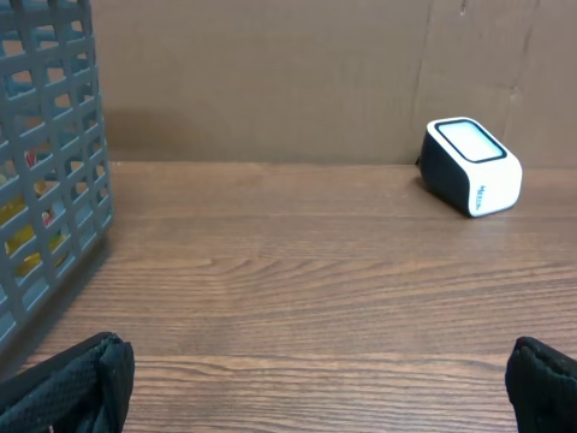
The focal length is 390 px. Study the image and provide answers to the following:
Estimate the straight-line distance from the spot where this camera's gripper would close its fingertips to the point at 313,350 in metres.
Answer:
0.220

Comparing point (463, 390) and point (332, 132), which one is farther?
point (332, 132)

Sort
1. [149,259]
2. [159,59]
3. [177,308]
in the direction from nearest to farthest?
[177,308] → [149,259] → [159,59]

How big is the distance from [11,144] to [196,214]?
0.830 feet

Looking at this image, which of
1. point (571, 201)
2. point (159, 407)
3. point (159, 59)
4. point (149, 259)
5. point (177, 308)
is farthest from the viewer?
point (159, 59)

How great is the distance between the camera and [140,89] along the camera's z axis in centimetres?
59.7

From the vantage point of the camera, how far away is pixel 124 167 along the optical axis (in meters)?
0.610

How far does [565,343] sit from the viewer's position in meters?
0.301

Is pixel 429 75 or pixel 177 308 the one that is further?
pixel 429 75

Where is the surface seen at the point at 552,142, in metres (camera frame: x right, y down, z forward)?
(0.420, -0.118, 0.592)

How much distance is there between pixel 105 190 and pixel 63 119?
105mm

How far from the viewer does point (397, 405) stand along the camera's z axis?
0.856 ft

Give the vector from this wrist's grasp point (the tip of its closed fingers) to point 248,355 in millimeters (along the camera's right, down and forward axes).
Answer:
(-35, 72, 205)

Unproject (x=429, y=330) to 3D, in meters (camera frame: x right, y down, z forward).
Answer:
(0.118, 0.095, 0.319)

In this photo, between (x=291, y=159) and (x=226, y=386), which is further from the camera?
(x=291, y=159)

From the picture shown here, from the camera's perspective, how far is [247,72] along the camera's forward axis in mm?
575

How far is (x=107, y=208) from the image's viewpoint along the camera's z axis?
37.9cm

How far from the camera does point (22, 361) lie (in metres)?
0.294

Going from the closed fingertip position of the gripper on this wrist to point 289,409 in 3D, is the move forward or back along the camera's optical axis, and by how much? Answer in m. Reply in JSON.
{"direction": "forward", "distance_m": 0.166}

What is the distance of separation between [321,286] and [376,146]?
32.4cm

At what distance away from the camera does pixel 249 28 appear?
54.3 centimetres

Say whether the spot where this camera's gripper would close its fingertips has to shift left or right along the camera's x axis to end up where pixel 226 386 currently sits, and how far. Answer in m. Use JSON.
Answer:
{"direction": "left", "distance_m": 0.048}

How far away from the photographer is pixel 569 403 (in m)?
0.069

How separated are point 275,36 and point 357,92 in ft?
0.460

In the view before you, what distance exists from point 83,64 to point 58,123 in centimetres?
6.0

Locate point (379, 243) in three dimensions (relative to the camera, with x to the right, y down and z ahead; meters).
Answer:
(0.101, 0.030, 0.428)

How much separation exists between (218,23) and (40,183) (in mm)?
368
